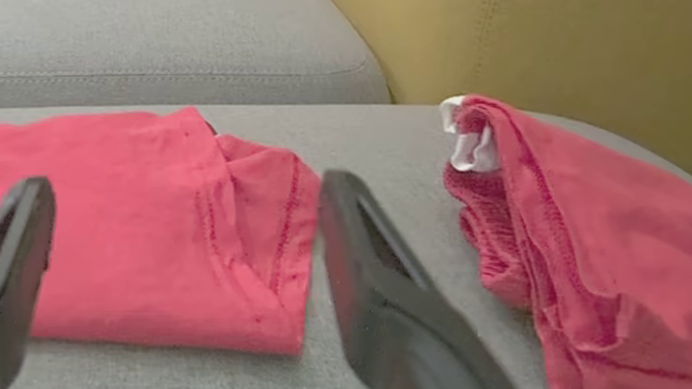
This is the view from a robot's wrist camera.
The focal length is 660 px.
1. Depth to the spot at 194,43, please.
About 614 mm.
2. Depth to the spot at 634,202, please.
About 289 mm.
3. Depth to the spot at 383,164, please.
About 395 mm.
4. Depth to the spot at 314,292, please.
About 278 mm.
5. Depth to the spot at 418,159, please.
About 410 mm.
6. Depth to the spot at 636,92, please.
About 651 mm.
